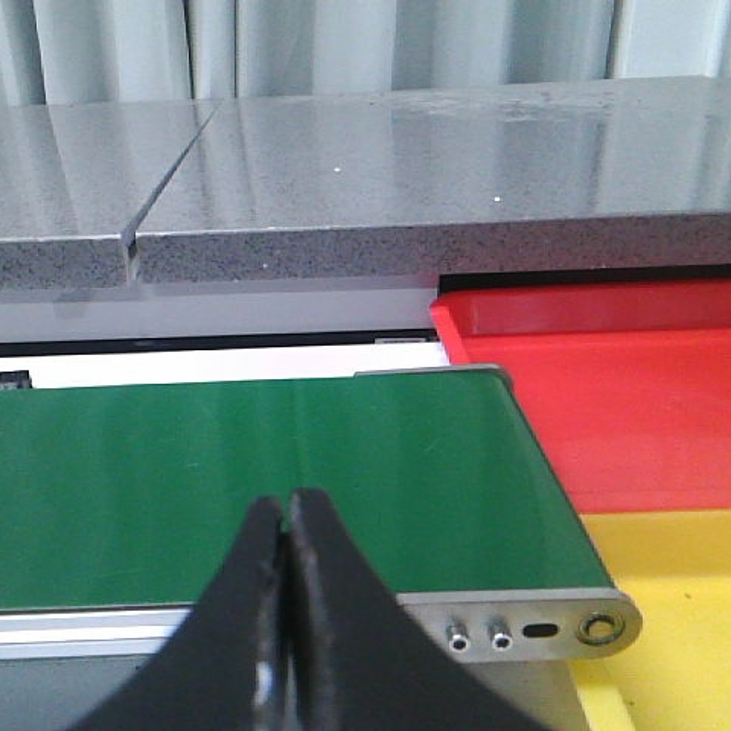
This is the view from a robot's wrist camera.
Question: If the goal is to move the gripper toward the yellow tray at pixel column 696, row 570, is the correct sideways direction left or right? Format: JSON
Answer: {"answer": "right"}

Question: would the gripper's fingertips end up short of the red tray at pixel column 644, row 379 after going 500 mm forward? Format: JSON
Answer: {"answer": false}

Question: Quick one: left or right to back the gripper off from the red tray at pixel column 644, row 379? Format: JSON
Answer: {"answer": "left"}

